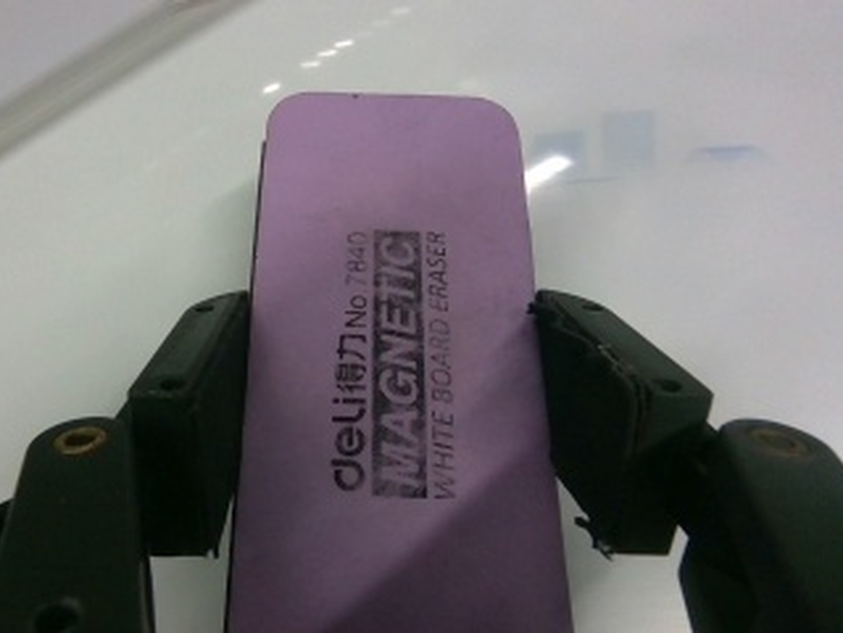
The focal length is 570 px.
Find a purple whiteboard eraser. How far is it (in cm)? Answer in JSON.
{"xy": [396, 531], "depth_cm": 7.7}
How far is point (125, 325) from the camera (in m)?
0.142
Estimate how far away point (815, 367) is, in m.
0.119
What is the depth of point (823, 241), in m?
0.128
